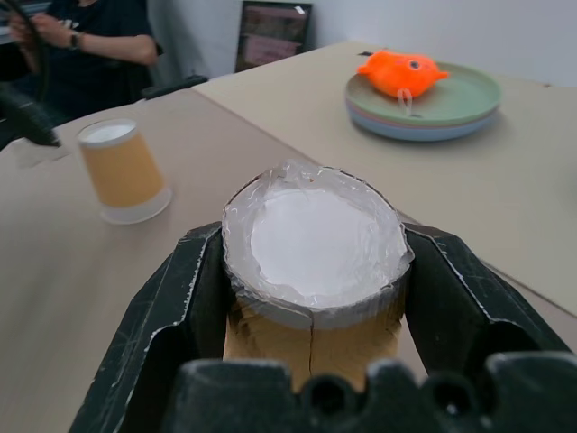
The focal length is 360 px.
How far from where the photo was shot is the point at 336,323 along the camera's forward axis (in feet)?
0.244

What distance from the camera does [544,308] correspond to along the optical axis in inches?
9.50

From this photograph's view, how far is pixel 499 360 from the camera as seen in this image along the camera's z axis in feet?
0.188

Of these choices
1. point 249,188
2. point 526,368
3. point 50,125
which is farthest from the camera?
point 50,125

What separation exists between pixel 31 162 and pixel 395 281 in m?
0.538

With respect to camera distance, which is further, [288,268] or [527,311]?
[288,268]

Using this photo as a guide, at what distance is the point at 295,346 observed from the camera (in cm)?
7.9

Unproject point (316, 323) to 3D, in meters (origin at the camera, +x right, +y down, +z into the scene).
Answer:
(0.007, 0.023, 0.074)

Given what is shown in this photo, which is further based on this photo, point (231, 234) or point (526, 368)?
point (231, 234)

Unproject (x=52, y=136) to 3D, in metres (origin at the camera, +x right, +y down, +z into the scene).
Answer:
(-0.137, -0.046, 0.210)

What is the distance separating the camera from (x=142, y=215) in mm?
354

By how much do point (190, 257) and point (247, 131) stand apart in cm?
44.9

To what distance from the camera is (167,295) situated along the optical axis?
6.3 centimetres

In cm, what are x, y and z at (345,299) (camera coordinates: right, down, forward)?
(1.3, 1.8, 7.4)

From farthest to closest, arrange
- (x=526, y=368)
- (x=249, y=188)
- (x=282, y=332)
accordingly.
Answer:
(x=249, y=188) > (x=282, y=332) > (x=526, y=368)

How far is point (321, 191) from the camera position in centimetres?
10.3

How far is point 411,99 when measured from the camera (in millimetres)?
473

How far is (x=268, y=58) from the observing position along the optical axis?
3.284 ft

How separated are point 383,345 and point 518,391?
3.4 cm

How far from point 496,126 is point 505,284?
455mm

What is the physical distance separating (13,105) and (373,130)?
35.8cm

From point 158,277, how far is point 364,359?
0.050m

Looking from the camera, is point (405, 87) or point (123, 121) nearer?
point (123, 121)
